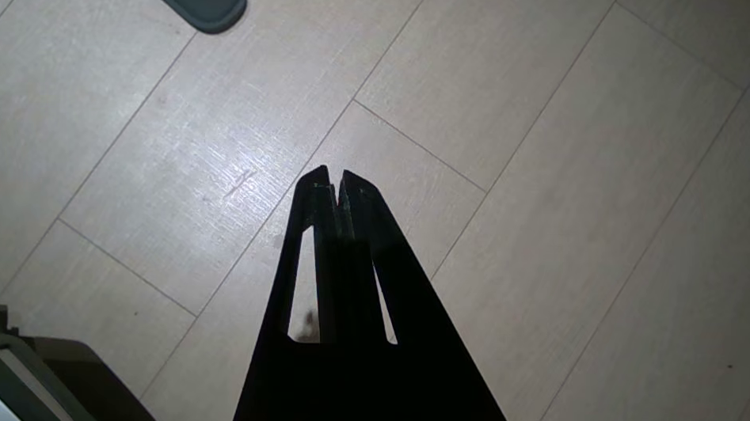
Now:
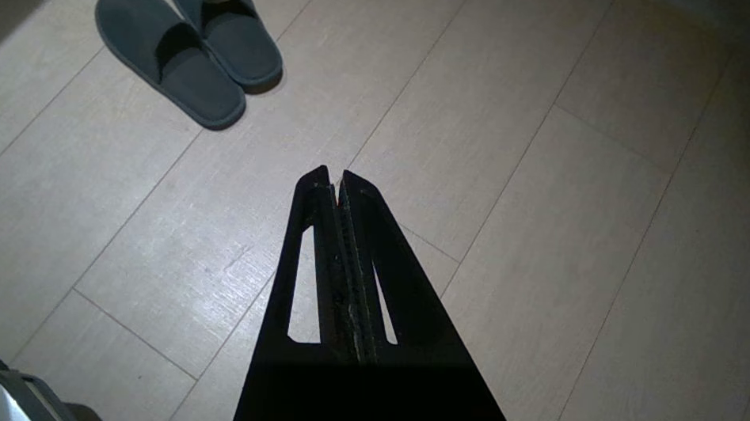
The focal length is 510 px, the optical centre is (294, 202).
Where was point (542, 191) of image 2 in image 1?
[588, 110]
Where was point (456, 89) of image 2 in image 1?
out of view
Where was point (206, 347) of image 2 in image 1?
[206, 282]
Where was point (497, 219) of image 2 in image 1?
[534, 143]
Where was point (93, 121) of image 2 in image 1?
[66, 22]
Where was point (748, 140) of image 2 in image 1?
out of view
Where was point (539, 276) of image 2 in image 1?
[575, 209]
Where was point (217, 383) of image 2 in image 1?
[218, 319]
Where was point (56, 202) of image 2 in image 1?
[31, 120]
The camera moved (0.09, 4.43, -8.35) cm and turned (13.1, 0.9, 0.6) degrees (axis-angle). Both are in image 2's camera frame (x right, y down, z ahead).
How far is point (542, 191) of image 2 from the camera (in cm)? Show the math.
In image 1: (588, 110)
Lens distortion: small
Corrected for the turn = (588, 110) rotated by (-13.1, -0.9, -0.6) degrees = (573, 225)
Parallax in y = 225 − 191 = 34 px
Pixels from centre = 225 − 202 = 23 px
Depth = (focal length × move down − pixels from centre × move ahead) ÷ parallax = (510 × 4.43 − 23 × (-8.35)) ÷ 34 = (2259.3 − (-192.05)) ÷ 34 = 2451.35 ÷ 34 = 72.1 cm
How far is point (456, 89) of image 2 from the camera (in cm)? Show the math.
In image 1: out of view, so can't triangulate
Estimated depth ≈ 77.0 cm
